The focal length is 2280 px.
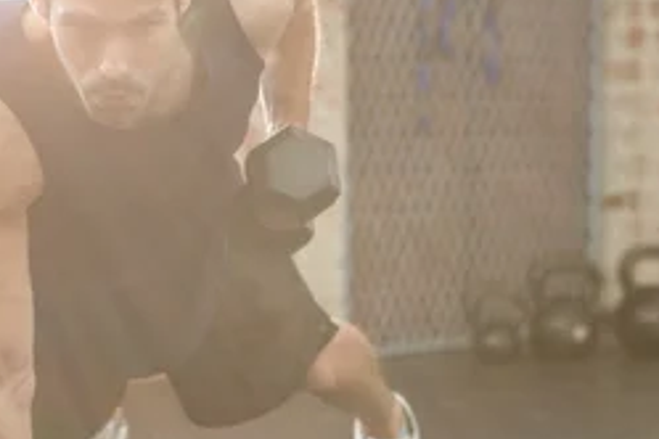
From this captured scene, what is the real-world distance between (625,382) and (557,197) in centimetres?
110

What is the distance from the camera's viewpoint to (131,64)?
2.58m

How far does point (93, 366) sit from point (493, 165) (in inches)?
128

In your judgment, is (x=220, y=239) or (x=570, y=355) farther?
(x=570, y=355)

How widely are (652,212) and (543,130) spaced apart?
0.42 meters

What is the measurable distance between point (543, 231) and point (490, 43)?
0.60 meters

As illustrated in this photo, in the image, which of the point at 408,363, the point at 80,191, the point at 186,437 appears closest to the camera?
the point at 80,191

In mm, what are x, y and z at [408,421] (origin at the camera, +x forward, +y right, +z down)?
(3641, 126, 324)

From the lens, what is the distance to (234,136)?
2.98 meters

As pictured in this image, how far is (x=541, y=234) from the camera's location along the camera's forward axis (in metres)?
6.40

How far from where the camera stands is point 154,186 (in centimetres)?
292

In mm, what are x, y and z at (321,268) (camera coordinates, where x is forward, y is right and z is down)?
(5699, -20, 122)

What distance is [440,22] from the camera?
599 centimetres

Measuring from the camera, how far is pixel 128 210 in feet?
9.54

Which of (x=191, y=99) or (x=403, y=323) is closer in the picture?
(x=191, y=99)

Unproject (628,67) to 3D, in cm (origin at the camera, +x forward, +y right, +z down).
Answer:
(653, 86, -44)

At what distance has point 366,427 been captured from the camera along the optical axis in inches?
142

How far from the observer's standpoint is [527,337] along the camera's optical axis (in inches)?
234

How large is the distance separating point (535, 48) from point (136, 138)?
11.8 ft

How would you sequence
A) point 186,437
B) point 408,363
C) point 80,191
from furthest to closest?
point 408,363
point 186,437
point 80,191

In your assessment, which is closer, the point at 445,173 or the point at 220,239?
the point at 220,239

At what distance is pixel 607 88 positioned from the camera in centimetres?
656

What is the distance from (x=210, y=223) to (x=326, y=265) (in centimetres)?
266
